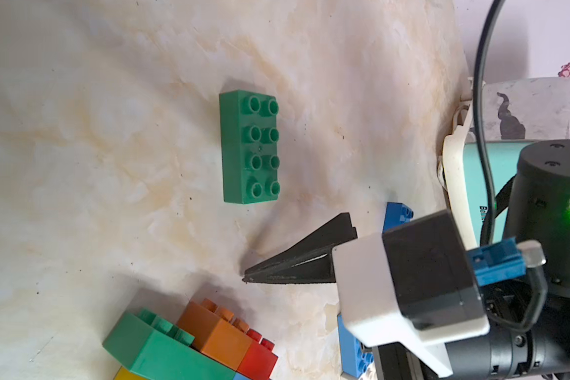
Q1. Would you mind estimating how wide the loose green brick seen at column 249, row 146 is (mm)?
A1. I'd estimate 36 millimetres.

